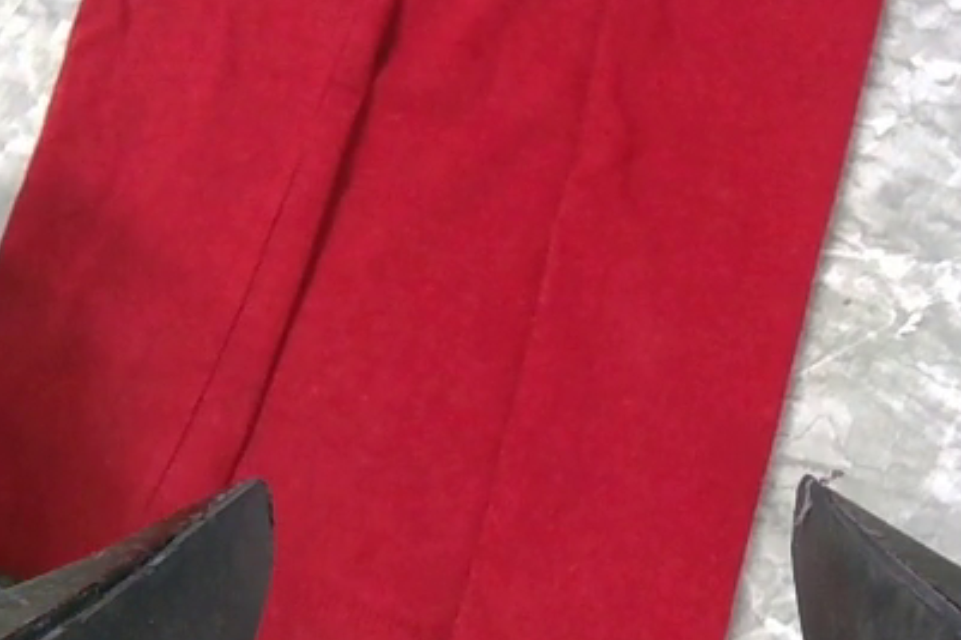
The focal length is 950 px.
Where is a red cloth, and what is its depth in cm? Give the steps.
Position in the image: (422, 212)
Opposite edges: (44, 129), (801, 312)
Apparent size = √((801 - 44)² + (312 - 129)²) = 779 px
Real size ≈ 27.9 cm
Distance = focal length · real size / apparent size = 950 · 27.9 / 779 = 34.0 cm
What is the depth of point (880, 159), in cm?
30.7
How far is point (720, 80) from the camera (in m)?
0.309
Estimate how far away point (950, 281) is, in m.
0.302
